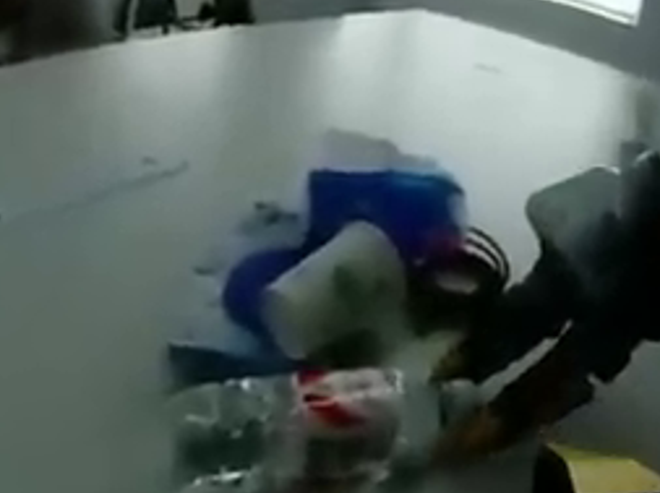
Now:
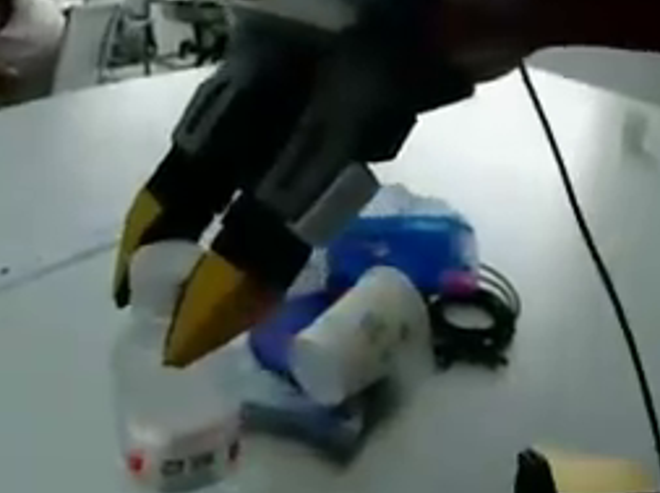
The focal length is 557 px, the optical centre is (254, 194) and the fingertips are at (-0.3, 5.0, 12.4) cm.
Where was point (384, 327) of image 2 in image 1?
[356, 281]
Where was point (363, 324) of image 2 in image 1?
[334, 277]
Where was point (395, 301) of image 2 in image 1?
[369, 256]
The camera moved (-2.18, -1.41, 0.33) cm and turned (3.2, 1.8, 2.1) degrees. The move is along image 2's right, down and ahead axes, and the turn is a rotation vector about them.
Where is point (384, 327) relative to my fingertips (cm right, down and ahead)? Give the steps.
Match in image 1: (356, 281)
Lens distortion: too large to triangulate
Depth by eye ≈ 34.7 cm
Right of the camera ≈ 8.4 cm
Down from the camera ≈ 8.6 cm
From the fingertips = (right, down, depth) − fingertips = (8.4, 8.6, 34.7) − (-0.3, 5.0, 12.4) = (8.7, 3.6, 22.3) cm
If I closed now, would that point be between the fingertips? no
